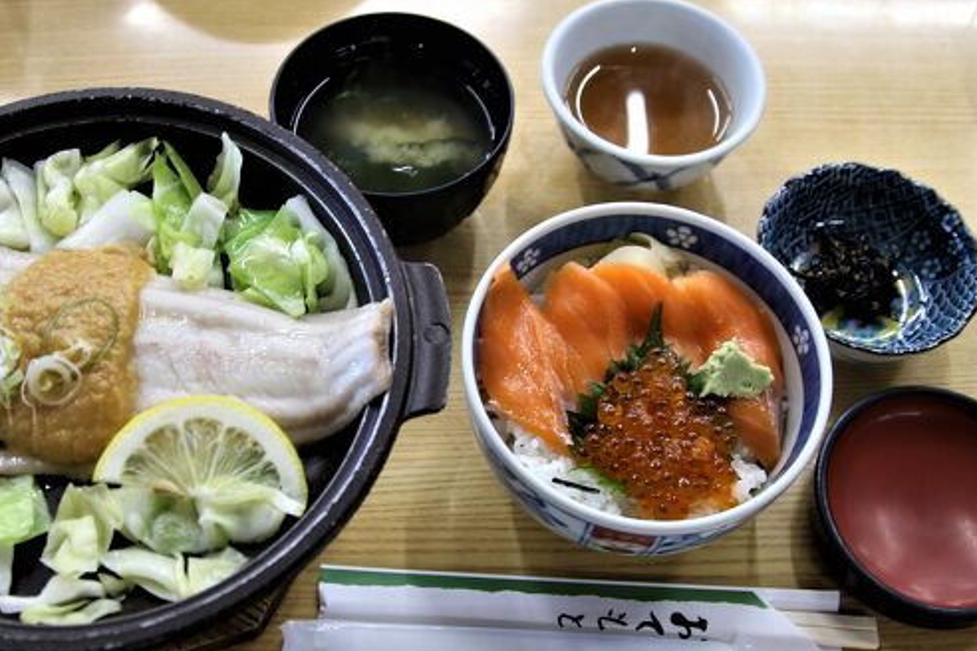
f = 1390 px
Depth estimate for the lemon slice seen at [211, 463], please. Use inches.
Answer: 20.6in
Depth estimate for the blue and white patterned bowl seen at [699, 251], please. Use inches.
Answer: 23.5in
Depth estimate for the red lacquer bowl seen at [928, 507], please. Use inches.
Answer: 23.4in
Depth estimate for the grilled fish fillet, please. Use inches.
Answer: 21.5in
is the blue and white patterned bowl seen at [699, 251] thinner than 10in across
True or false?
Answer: True
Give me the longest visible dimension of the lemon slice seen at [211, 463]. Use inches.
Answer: 2.9in
